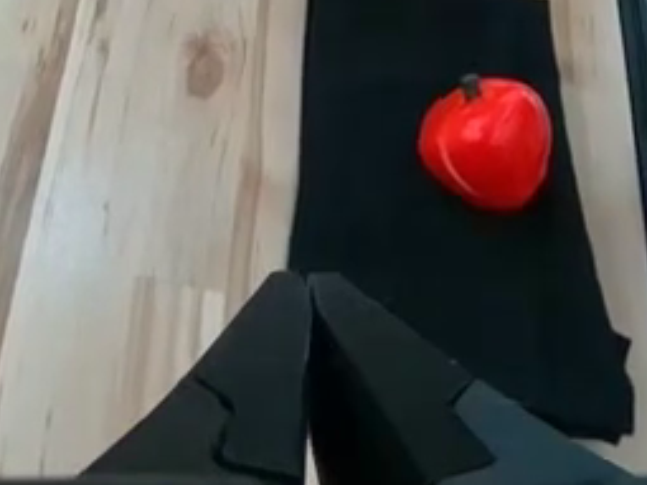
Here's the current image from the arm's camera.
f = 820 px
**Question:** What's the extra depth of the surface at (551,275) beyond the surface at (447,430)?
a) 9.1 inches
b) 18.6 inches
c) 6.4 inches
d) 13.0 inches
**Answer:** d

**Question:** How far into the scene is the surface at (219,74), counting from the camera?
a) 29.6 inches
b) 15.5 inches
c) 56.4 inches
d) 8.2 inches
**Answer:** b

**Question:** Which object lies further away from the lens, the surface at (168,331) or the surface at (397,79)?
a) the surface at (397,79)
b) the surface at (168,331)
**Answer:** a

**Question:** how far is it the surface at (551,275) to the surface at (168,331)
a) 7.1 inches
b) 13.0 inches
**Answer:** a

**Question:** Please identify which of the surface at (622,8) and the surface at (551,443) is nearest the camera.
a) the surface at (551,443)
b) the surface at (622,8)
**Answer:** a

**Question:** Distance from the surface at (219,74) to the surface at (622,8)?
a) 10.7 inches
b) 22.7 inches
**Answer:** a

